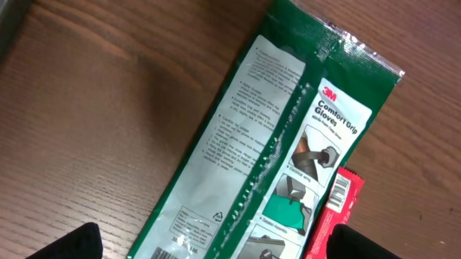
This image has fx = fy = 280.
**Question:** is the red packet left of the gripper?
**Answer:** no

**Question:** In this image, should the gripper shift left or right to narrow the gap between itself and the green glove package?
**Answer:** right

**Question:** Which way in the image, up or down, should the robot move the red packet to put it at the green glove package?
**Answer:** up

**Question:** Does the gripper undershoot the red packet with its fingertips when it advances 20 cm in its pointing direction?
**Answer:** no

